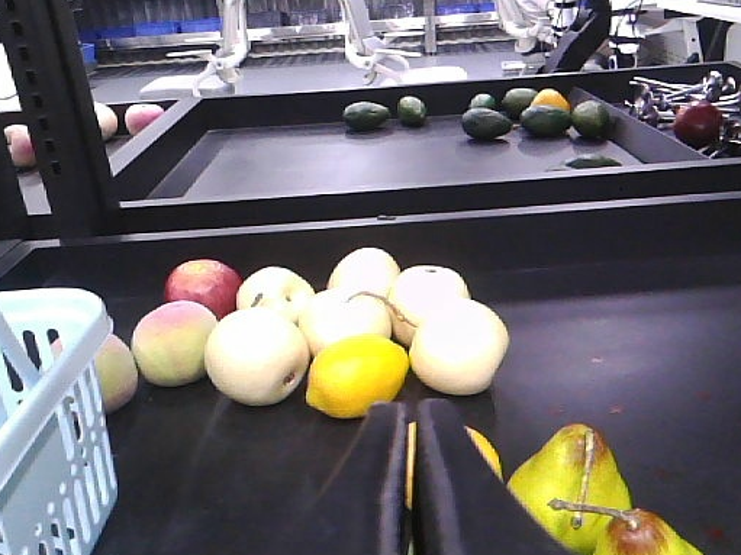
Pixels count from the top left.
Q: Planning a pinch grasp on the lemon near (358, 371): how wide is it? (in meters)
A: 0.080 m
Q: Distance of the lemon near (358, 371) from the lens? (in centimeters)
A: 57.5 cm
